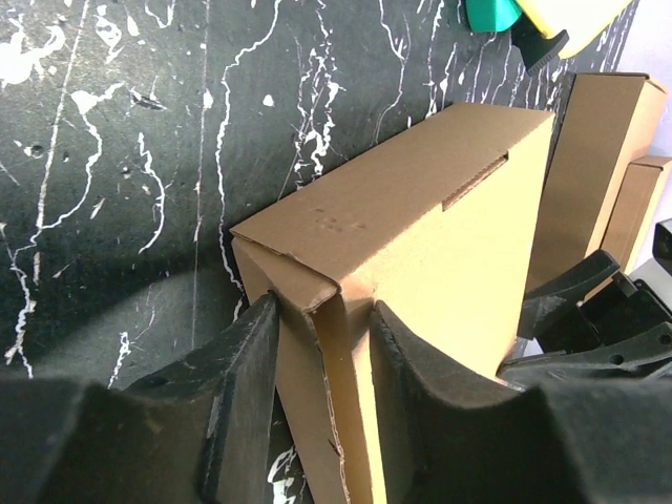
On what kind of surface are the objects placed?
A dark, marble-patterned surface with white veins

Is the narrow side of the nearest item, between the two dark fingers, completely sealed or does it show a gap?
It shows a gap along the edge of its flap.

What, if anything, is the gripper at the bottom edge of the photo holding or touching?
A brown cardboard box

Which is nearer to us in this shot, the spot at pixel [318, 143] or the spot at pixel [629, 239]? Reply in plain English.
The spot at pixel [318, 143], it seems.

